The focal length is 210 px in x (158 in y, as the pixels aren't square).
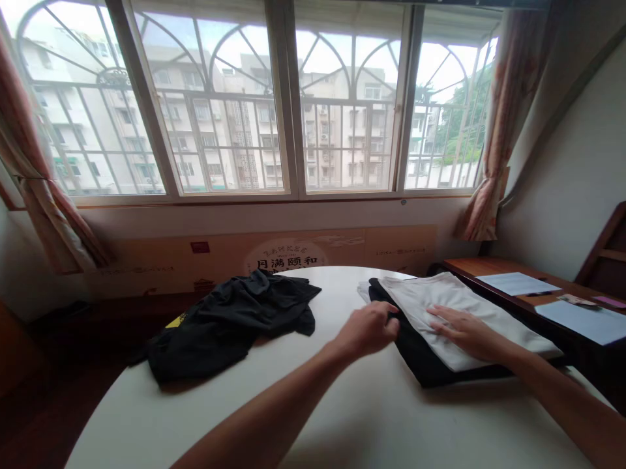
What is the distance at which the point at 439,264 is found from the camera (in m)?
1.451

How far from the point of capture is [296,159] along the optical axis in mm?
1309

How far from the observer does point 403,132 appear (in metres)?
1.333

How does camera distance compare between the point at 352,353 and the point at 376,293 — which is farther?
the point at 376,293

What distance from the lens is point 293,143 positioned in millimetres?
1265

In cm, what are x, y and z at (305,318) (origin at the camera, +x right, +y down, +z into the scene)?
(-1.6, 26.4, 49.0)

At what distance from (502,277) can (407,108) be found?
1467 mm

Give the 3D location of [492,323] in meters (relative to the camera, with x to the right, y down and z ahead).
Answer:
(0.359, 0.237, 0.396)

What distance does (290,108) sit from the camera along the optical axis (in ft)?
3.912

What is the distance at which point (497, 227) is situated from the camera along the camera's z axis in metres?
1.507

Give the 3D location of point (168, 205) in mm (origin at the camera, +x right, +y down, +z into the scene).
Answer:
(-878, -234, 1320)

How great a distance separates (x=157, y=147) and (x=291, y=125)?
75.1cm

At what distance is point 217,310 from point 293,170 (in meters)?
1.127

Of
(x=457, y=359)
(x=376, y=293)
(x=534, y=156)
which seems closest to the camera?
(x=457, y=359)

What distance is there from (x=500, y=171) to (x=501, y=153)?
14.9 centimetres

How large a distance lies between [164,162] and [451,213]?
1.997 meters

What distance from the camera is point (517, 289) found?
3.244 ft

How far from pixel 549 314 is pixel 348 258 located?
1.069m

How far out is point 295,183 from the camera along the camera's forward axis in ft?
4.435

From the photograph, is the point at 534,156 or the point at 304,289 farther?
the point at 534,156

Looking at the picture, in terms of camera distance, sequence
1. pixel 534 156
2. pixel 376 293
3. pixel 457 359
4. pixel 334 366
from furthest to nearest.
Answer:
pixel 534 156
pixel 376 293
pixel 457 359
pixel 334 366

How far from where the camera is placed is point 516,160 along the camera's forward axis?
1.378 m
